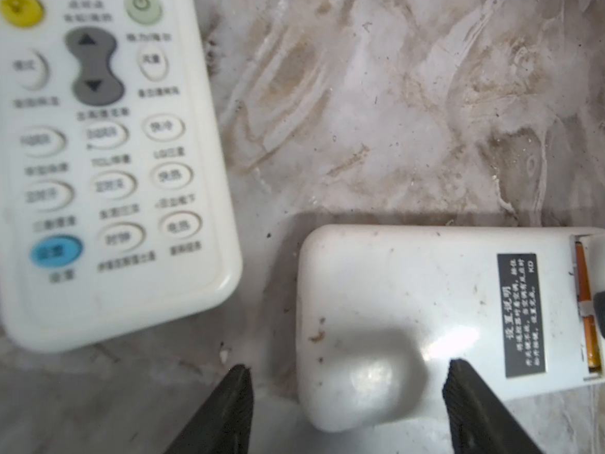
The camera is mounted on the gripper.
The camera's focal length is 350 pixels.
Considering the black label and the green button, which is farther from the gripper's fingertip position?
The green button
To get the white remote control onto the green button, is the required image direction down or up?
Up
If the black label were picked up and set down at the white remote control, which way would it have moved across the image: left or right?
Left
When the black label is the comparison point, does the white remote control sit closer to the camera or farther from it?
Closer
